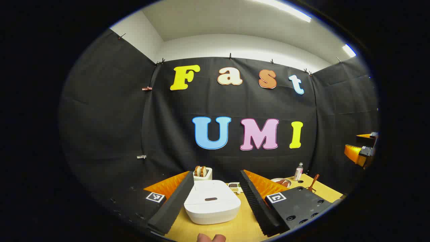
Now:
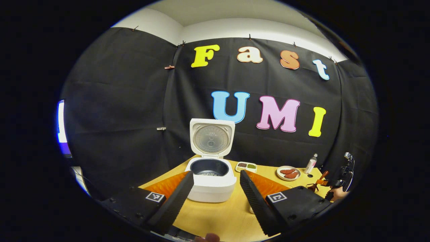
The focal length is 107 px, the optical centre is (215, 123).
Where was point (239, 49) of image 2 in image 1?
[219, 71]
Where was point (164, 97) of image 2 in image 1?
[142, 122]
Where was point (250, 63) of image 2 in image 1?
[230, 85]
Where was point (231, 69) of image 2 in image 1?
[212, 92]
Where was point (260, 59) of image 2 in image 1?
[240, 81]
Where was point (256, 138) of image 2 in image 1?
[241, 159]
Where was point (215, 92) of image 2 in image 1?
[196, 118]
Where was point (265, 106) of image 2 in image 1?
[247, 129]
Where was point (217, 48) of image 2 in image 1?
[198, 69]
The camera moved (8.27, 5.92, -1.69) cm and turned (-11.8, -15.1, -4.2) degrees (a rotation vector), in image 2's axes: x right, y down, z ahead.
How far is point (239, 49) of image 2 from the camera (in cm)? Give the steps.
Match in image 1: (219, 71)
Lens distortion: too large to triangulate
Depth by eye ~ 75.3 cm
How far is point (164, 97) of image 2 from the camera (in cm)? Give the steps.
Match in image 1: (142, 122)
Lens distortion: too large to triangulate
Depth by eye ~ 98.6 cm
